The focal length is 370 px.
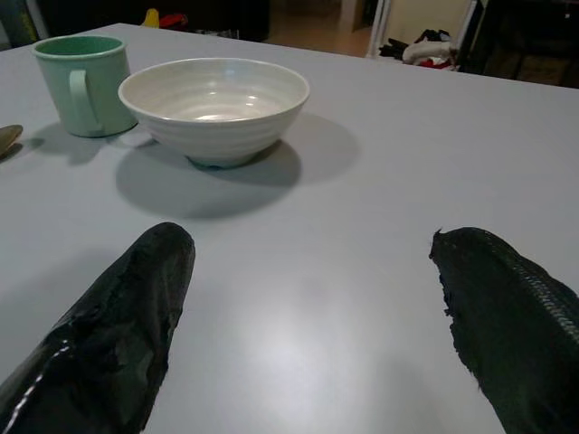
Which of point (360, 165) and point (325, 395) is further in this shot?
point (360, 165)

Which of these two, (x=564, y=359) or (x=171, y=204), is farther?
(x=171, y=204)

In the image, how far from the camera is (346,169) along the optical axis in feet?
1.08

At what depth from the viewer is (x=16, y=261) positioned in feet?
0.76

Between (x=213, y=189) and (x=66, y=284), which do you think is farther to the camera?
(x=213, y=189)

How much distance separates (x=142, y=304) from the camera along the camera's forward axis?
0.07 m

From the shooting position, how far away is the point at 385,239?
256 millimetres

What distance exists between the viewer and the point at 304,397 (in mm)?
170

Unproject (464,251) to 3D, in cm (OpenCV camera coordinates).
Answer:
(4.2, 0.9, 8.7)

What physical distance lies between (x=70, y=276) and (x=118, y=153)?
0.15 meters

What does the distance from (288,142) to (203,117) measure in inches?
3.42

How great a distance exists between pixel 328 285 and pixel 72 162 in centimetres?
25.4

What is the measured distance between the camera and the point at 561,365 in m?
0.06

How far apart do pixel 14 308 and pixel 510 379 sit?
237mm

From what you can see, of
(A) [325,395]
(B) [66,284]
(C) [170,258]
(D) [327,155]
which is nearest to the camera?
(C) [170,258]

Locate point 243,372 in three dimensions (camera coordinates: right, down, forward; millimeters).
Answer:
(-21, 76, 178)

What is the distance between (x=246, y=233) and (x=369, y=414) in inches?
5.36

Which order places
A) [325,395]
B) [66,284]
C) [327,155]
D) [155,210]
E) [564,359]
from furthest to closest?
[327,155] → [155,210] → [66,284] → [325,395] → [564,359]

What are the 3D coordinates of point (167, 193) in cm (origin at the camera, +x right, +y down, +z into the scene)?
(-9.5, -1.6, 29.1)

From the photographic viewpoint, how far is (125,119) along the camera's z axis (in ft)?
1.20

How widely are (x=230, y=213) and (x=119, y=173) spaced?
0.11 meters

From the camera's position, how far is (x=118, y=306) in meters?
0.06

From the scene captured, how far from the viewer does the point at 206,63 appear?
36.4 cm
